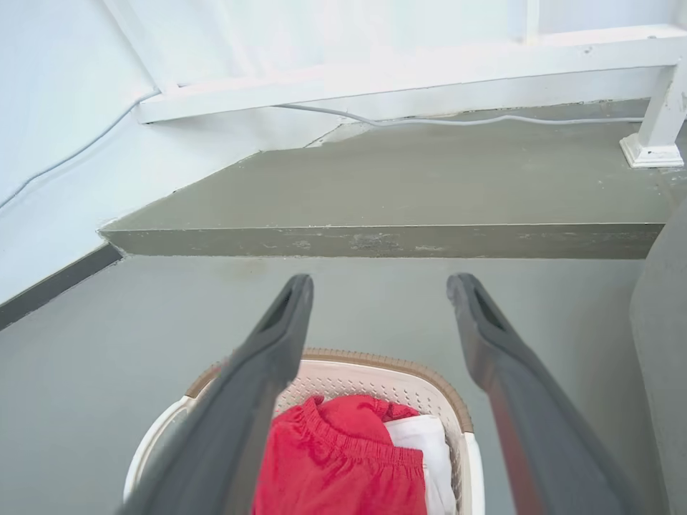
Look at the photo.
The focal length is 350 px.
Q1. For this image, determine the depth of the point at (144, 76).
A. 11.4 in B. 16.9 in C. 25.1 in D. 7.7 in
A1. C. 25.1 in

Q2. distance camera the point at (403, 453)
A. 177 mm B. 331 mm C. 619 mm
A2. B. 331 mm

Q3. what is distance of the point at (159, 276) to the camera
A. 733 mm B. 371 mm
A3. A. 733 mm

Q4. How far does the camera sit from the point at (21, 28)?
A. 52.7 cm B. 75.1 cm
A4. A. 52.7 cm

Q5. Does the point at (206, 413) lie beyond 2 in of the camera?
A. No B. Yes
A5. B. Yes

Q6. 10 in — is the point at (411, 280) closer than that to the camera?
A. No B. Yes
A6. A. No

